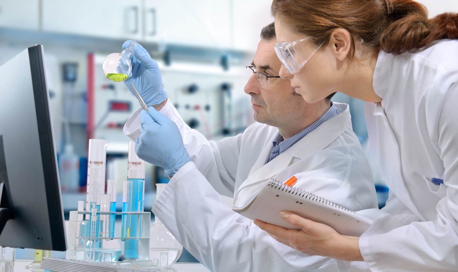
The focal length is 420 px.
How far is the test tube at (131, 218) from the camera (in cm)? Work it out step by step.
Edge pixels: (134, 179), (131, 259)
True size: about 25.4 cm
Apparent size = sqrt((134 - 131)^2 + (259 - 179)^2) = 80 px
Distance = focal length * true size / apparent size = 420 * 25.4 / 80 = 133.3 cm
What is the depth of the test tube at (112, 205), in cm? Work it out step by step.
Edge pixels: (111, 180), (111, 239)
True size: about 18.6 cm
Apparent size = 239 - 180 = 59 px
Distance = focal length * true size / apparent size = 420 * 18.6 / 59 = 132.4 cm
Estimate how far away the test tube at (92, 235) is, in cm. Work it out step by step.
Edge pixels: (94, 203), (91, 261)
True size: about 17.3 cm
Apparent size = sqrt((94 - 91)^2 + (261 - 203)^2) = 58 px
Distance = focal length * true size / apparent size = 420 * 17.3 / 58 = 125.3 cm
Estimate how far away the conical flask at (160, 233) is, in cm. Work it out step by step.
Edge pixels: (166, 183), (166, 266)
True size: about 28.7 cm
Apparent size = 266 - 183 = 83 px
Distance = focal length * true size / apparent size = 420 * 28.7 / 83 = 145.2 cm
